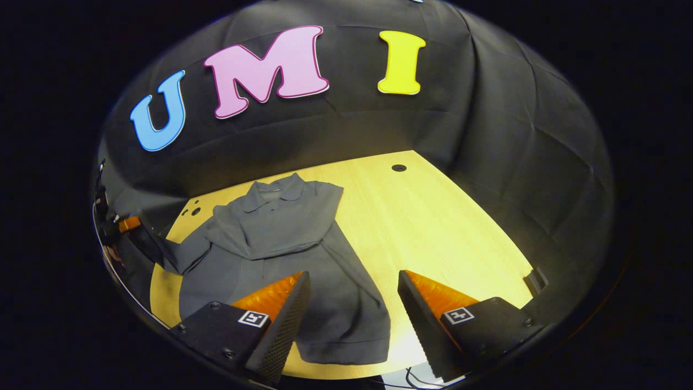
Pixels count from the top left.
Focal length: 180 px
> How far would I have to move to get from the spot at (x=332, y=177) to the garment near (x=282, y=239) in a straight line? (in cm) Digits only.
31.9
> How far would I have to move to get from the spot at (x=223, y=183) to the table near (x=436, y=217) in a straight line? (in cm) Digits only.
78.9
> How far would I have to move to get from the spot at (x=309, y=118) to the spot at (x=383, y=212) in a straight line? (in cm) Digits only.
39.7
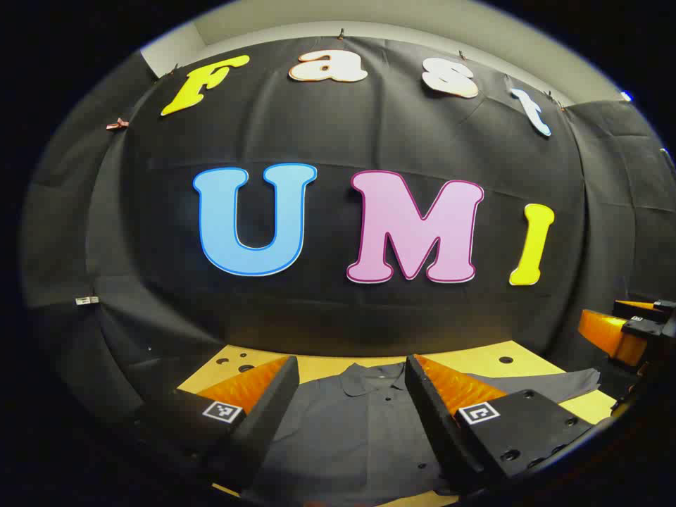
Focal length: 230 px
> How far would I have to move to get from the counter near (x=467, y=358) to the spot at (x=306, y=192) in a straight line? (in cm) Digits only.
75.7
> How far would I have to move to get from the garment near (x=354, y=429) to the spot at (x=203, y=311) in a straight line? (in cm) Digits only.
58.9
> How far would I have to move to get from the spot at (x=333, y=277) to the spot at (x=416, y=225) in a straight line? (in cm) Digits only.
25.5
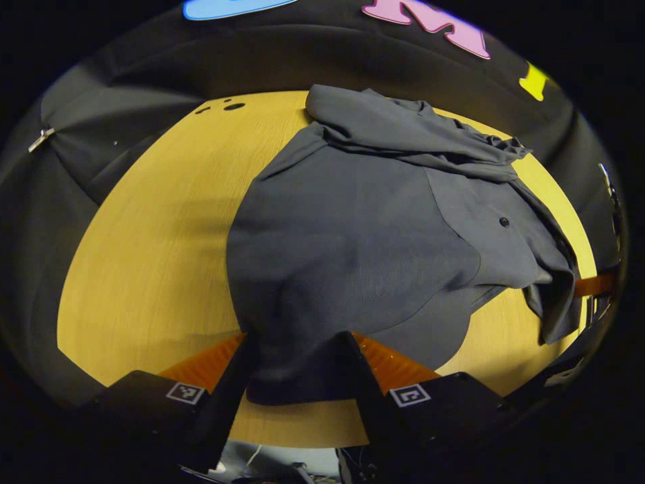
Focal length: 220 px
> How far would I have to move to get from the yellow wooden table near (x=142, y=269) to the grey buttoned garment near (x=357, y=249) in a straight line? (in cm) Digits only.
20.2
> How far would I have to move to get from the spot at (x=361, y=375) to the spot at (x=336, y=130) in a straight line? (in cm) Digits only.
31.1
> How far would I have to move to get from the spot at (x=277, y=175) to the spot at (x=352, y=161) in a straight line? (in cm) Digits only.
9.4
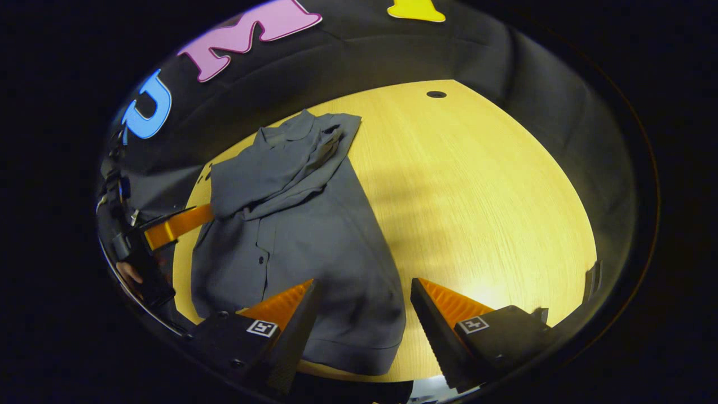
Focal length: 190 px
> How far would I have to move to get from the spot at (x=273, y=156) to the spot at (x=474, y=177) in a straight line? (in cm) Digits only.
42.7
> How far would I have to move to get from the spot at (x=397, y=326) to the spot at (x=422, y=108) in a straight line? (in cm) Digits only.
46.0
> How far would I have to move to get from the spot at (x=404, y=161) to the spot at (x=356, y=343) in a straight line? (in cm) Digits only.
29.7
